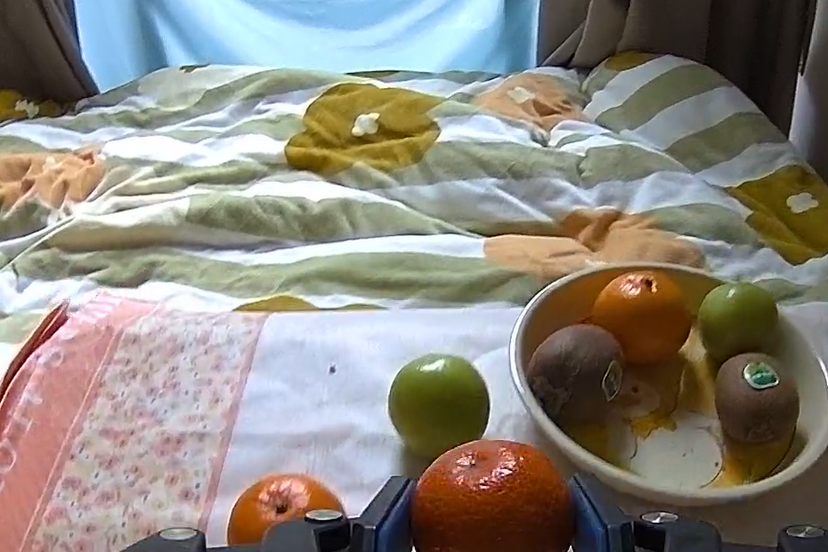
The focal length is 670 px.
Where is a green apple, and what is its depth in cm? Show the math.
Location: (437, 392)
Opposite edges: (394, 424), (483, 380)
Apparent span = √((483 - 394)² + (424 - 380)²) = 99 px
Physical span ≈ 5.3 cm
Distance from the camera = focal length · physical span / apparent span = 670 · 5.3 / 99 = 35.9 cm
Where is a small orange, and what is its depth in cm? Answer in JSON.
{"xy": [491, 508], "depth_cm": 13.0}
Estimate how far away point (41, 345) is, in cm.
41.5
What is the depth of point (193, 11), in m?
1.373
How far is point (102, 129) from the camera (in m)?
1.124
